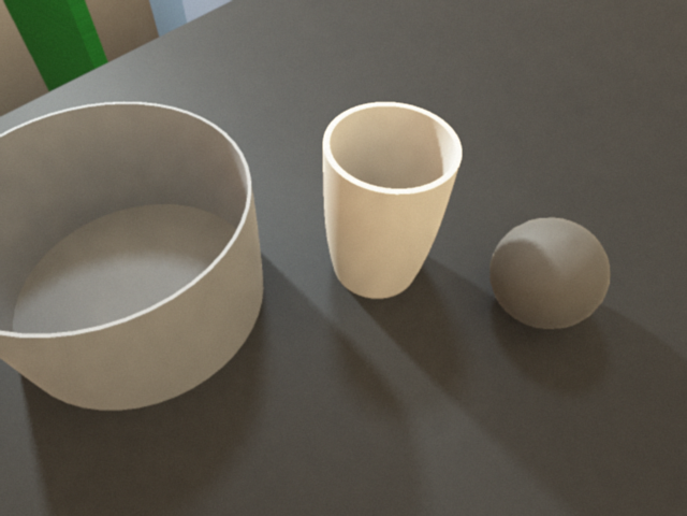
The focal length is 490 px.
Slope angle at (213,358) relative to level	88 degrees
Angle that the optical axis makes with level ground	53 degrees
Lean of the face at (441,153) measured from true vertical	0 degrees
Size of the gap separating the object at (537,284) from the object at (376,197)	32 millimeters
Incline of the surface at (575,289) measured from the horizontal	50 degrees
